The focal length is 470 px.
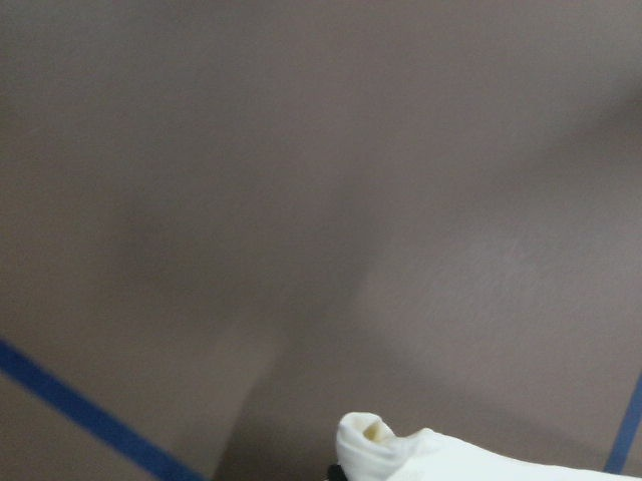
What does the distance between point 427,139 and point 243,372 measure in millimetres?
150

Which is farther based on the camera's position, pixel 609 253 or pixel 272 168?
pixel 609 253

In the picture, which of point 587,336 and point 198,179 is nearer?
point 198,179

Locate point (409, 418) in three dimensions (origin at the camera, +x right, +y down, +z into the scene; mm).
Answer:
(41, 81, 216)

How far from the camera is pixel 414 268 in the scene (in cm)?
23.2

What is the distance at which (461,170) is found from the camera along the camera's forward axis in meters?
0.247

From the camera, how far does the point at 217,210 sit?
21.8 centimetres

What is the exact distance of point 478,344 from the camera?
231 mm

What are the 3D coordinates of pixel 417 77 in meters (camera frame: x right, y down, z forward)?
(0.052, -0.090, 0.253)

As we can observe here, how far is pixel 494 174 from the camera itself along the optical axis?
0.251 metres

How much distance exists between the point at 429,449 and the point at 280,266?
0.329 feet

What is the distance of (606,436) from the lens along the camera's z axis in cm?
23.6

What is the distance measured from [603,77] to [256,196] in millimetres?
221

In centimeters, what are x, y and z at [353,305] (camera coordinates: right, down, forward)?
(1.5, 2.9, 22.1)

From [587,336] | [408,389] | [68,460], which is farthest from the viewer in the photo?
[587,336]

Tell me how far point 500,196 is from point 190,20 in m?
0.184

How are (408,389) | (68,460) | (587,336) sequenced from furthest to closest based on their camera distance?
(587,336)
(408,389)
(68,460)

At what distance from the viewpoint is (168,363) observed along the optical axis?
200 millimetres

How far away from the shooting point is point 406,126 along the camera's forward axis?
0.246m

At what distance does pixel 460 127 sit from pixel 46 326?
0.221 meters

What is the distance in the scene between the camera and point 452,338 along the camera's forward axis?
0.229 metres

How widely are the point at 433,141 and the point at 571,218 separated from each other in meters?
0.088

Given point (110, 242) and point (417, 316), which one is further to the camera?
point (417, 316)
